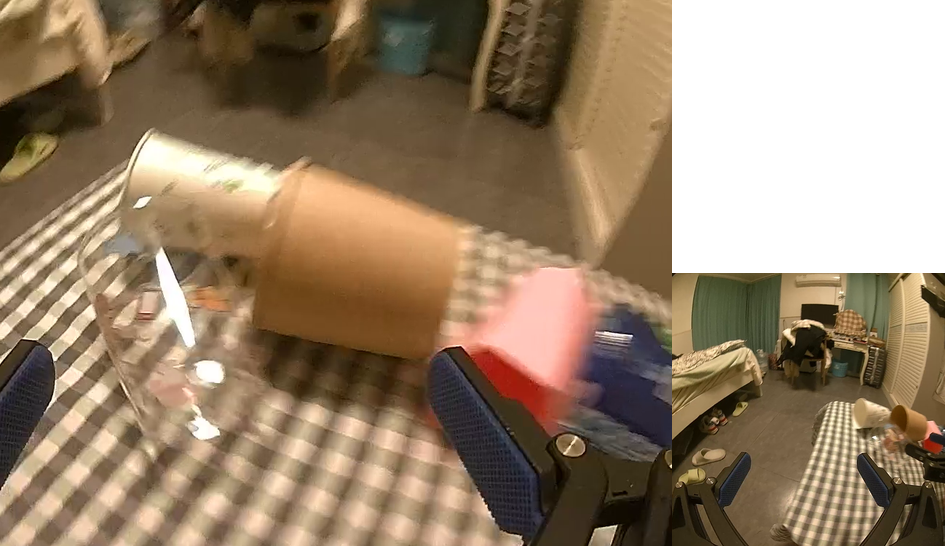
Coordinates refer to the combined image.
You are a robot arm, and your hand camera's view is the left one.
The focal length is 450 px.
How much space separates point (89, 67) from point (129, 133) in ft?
0.915

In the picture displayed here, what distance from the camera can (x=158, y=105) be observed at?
5.157ft

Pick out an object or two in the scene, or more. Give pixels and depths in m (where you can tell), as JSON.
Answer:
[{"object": "clear glass cup", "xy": [163, 339]}, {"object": "brown paper cup", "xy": [360, 265], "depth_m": 0.192}, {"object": "checked tablecloth", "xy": [278, 542], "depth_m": 0.161}, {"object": "blue can", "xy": [665, 384]}, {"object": "white printed paper cup", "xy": [191, 200], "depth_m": 0.235}]

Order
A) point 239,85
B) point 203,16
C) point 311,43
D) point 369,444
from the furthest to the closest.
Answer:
point 311,43
point 239,85
point 203,16
point 369,444

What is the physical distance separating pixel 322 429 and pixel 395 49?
7.467ft

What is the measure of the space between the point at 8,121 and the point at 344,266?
69.74 inches

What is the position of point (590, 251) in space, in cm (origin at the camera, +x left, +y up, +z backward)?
(-74.7, 3.7, -115.5)

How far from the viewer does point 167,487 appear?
0.550 feet

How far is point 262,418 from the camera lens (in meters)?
0.203

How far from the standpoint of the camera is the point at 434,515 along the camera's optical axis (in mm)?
178

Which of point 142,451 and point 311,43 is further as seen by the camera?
point 311,43

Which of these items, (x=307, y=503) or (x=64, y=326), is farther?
(x=64, y=326)

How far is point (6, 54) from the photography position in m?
0.881

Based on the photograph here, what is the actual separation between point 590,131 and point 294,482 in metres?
1.763

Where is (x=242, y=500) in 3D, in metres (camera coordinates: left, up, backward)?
(0.035, -0.098, -0.171)

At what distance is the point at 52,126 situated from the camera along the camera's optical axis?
132.1 centimetres

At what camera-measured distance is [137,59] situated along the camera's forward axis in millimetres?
1955

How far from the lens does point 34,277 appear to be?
232mm
